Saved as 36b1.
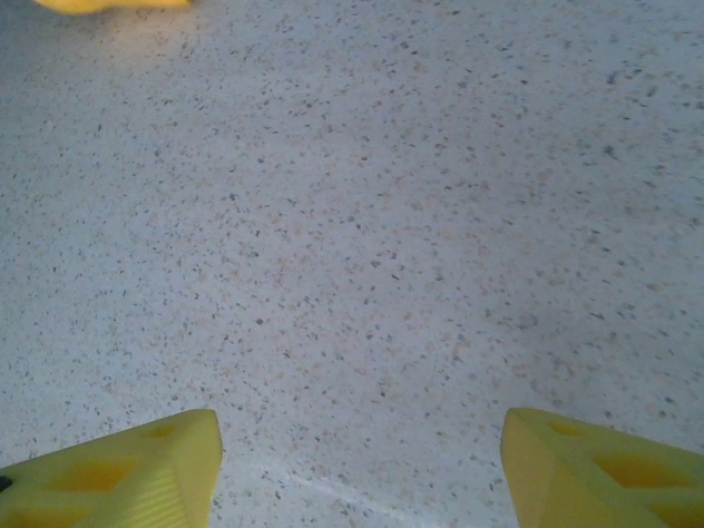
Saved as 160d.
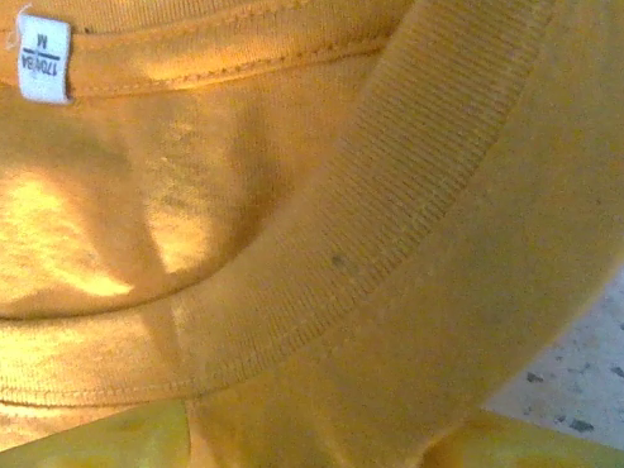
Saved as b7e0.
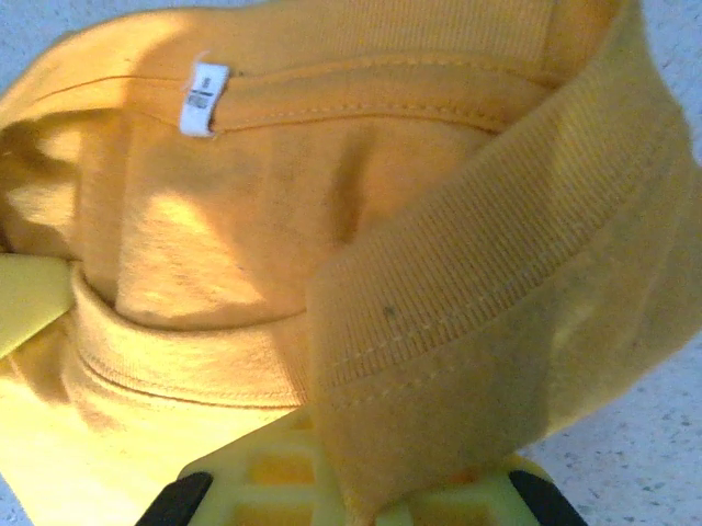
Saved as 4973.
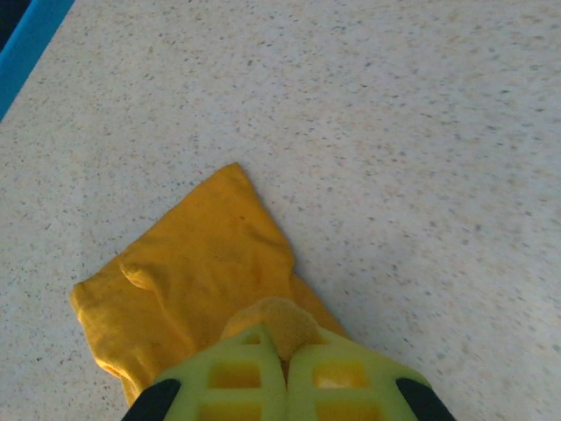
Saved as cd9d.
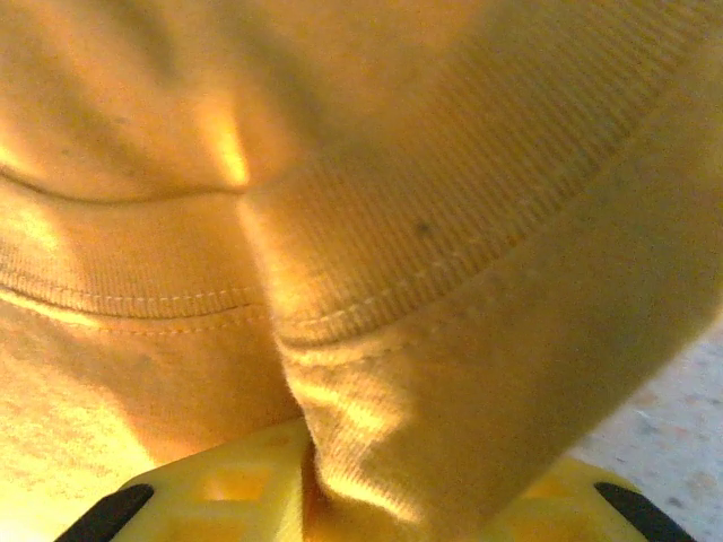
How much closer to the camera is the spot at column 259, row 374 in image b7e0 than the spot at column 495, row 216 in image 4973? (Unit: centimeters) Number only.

10.5

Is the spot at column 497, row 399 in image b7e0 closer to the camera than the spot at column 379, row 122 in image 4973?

Yes

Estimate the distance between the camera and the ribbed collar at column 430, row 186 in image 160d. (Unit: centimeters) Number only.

7.7

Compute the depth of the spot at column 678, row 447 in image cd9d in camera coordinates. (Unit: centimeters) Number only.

7.9

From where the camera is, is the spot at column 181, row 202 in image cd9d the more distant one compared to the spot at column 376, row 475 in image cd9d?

Yes

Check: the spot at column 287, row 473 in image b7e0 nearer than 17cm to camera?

Yes

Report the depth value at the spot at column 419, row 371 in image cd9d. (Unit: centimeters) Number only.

6.4

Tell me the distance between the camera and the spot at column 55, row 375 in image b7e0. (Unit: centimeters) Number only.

13.0

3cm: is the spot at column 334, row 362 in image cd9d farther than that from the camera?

Yes

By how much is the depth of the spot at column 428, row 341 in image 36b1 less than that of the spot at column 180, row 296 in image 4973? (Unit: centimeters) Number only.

6.4

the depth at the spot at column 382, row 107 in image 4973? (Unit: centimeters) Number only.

24.4

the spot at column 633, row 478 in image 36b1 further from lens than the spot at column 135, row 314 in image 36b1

No

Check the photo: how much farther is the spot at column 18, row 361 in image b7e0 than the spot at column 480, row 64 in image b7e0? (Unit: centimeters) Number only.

2.9

